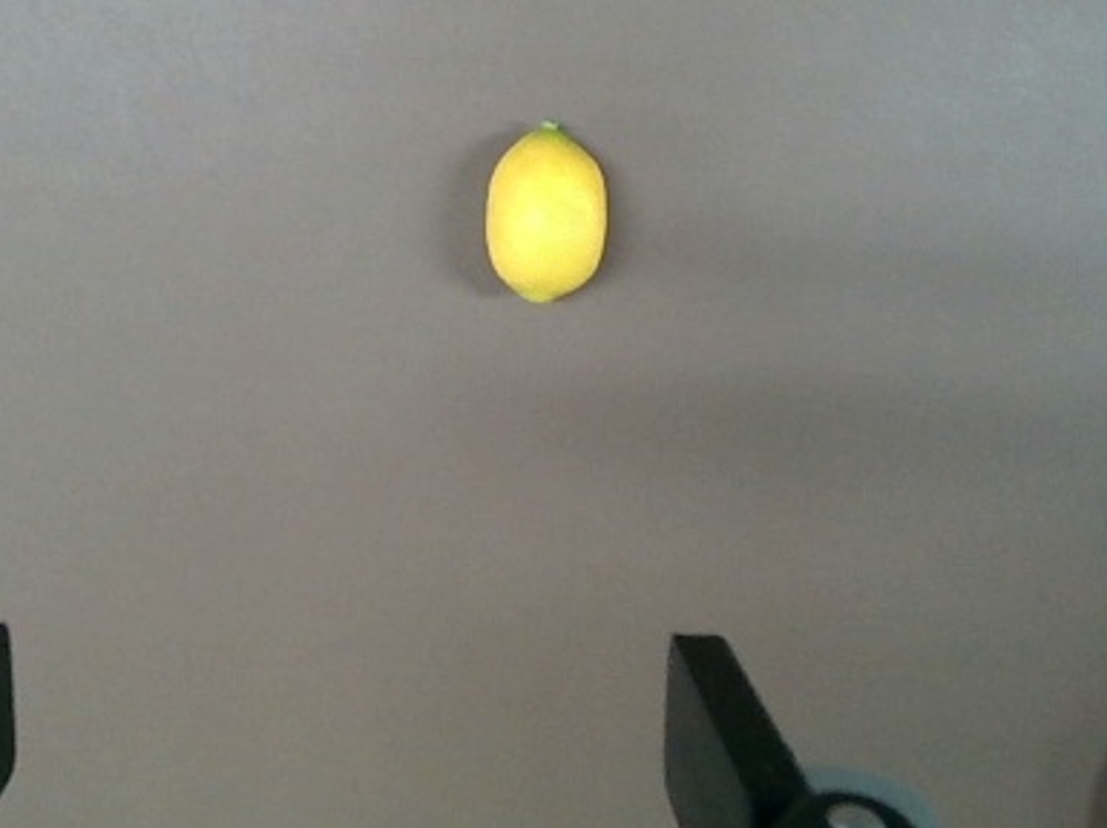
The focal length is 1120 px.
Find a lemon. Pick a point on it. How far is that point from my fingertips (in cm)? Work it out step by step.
Where the fingertips would meet: at (341, 689), depth ~ 16.4 cm
Lemon: at (547, 199), depth ~ 55.6 cm
Ahead = object depth - fingertip depth = 55.6 - 16.4 = 39.2 cm
Right of the fingertips ~ 7.8 cm
Down from the fingertips ~ -9.6 cm
Total distance = sqrt(ahead**2 + right**2 + down**2) = sqrt(39.2**2 + 7.8**2 + (-9.6)**2) = 41.1 cm
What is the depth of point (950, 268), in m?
0.615
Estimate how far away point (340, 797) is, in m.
0.664
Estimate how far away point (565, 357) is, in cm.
62.6
